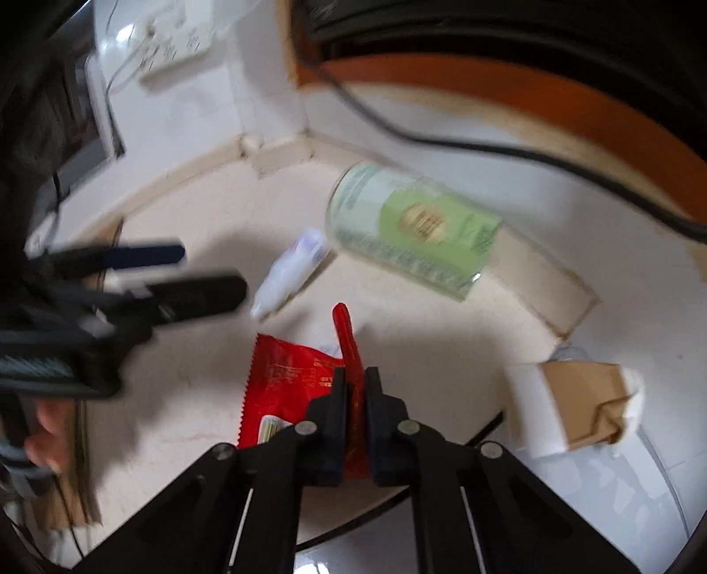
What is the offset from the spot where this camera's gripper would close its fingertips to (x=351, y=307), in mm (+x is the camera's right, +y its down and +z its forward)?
(-4, -33, 44)

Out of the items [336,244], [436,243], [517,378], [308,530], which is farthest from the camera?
[336,244]

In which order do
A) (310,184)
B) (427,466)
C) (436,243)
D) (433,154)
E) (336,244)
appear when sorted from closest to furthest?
1. (427,466)
2. (436,243)
3. (433,154)
4. (336,244)
5. (310,184)

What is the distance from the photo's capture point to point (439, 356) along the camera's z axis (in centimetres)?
14.4

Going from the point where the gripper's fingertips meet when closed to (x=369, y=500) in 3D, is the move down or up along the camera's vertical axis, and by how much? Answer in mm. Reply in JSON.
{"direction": "down", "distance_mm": 55}

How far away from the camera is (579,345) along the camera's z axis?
130 mm

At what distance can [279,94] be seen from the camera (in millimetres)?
280

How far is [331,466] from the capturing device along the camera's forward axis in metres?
0.07

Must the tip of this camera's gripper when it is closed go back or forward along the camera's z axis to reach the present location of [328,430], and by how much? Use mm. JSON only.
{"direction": "back", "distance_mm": 50}

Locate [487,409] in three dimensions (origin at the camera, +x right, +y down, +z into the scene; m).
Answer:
(0.069, 0.056, 0.122)

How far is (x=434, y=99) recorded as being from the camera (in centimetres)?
14.2

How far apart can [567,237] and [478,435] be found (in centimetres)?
11.8

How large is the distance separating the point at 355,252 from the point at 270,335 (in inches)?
3.51

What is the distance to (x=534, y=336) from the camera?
0.474ft

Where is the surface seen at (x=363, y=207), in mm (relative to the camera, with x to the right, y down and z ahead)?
(5, -57, 156)

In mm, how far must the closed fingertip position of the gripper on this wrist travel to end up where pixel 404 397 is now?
27

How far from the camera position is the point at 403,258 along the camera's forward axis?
160mm

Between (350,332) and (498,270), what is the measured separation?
12.3cm

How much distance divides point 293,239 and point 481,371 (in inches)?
7.11

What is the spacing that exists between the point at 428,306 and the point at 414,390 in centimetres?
5.8

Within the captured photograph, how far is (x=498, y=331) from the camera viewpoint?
150 millimetres

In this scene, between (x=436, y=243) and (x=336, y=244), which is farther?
(x=336, y=244)

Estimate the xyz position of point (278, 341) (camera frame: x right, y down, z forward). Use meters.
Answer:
(-0.044, 0.023, 0.147)

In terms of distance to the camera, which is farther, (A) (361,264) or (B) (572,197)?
(A) (361,264)

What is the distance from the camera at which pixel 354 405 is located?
10.2cm

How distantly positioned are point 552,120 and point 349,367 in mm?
159
